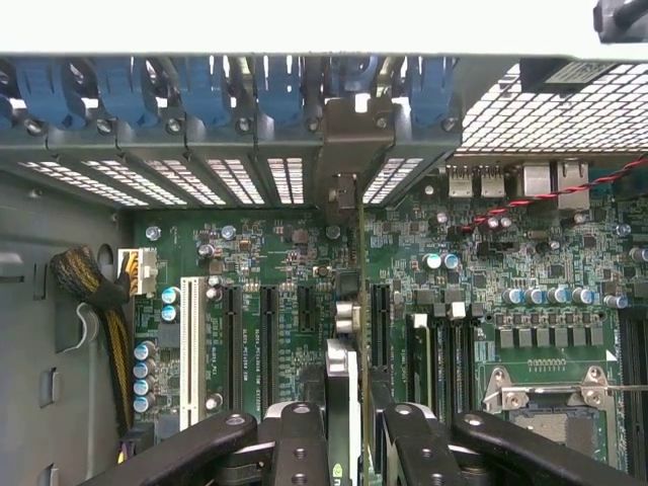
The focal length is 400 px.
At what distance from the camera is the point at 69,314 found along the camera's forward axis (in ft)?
0.568

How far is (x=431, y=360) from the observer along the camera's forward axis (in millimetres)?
221

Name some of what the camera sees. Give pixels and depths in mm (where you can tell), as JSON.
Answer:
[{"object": "gpu", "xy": [347, 303]}, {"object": "perforated slot covers", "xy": [203, 177], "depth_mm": 155}, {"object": "CPU socket", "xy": [547, 390], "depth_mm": 221}]

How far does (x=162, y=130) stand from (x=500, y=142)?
0.481ft

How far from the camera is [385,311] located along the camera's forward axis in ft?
0.728

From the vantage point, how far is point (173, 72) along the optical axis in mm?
112

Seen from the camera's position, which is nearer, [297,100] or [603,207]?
[297,100]

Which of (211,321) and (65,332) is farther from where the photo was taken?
(211,321)

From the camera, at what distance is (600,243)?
235 mm

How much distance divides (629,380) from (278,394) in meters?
0.202

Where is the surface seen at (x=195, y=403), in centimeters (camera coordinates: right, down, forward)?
(-6.7, 8.2, 20.9)

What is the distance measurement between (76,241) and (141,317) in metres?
0.060

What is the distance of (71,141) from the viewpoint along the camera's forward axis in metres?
0.117

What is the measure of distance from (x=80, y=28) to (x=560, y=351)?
0.855 feet

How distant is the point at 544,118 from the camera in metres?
0.157

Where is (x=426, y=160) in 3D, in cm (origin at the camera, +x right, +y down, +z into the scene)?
(3.6, -3.1, 14.0)

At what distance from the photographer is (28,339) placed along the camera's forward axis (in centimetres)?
15.1

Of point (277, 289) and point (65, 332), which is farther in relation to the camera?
point (277, 289)
